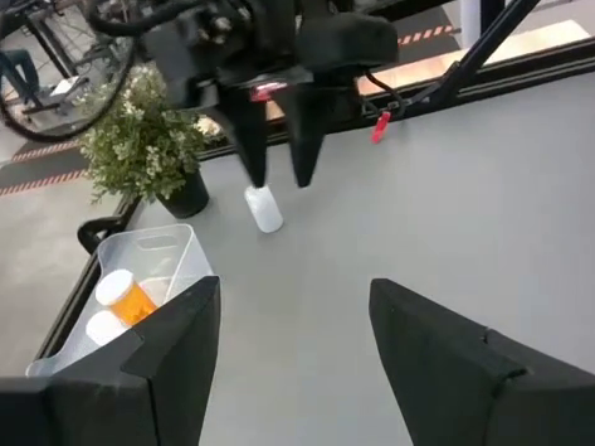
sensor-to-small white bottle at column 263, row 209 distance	51 cm
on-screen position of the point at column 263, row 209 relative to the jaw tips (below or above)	above
